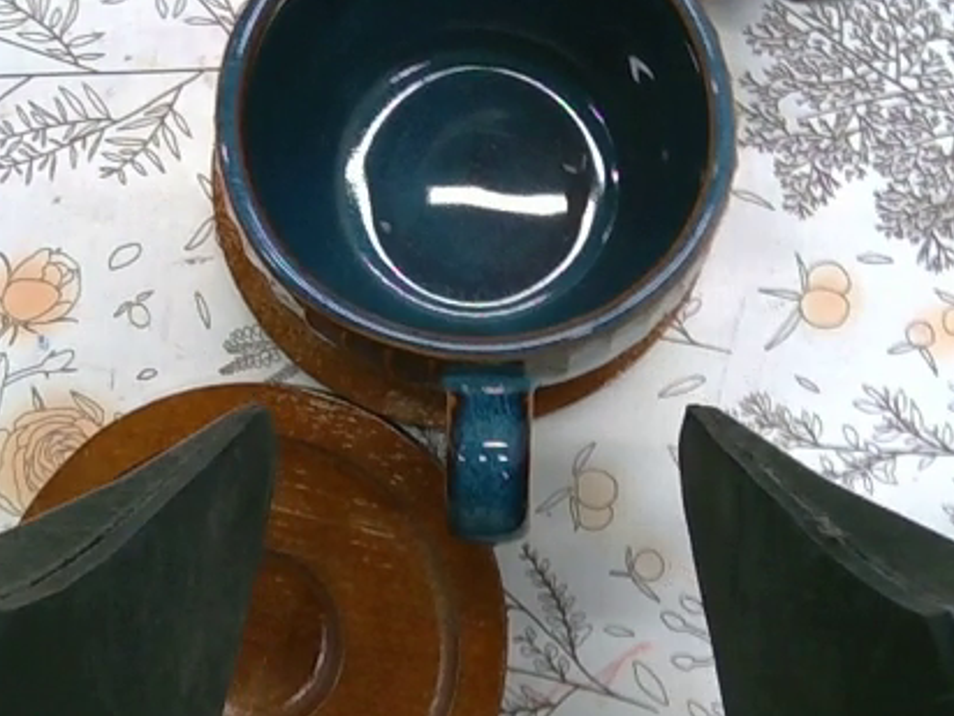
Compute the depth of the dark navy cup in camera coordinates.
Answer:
That's 7.5in.
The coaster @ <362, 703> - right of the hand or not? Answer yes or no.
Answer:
No.
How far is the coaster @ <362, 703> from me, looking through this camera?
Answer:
Depth: 7.5in.
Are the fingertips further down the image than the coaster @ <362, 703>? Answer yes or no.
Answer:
No.
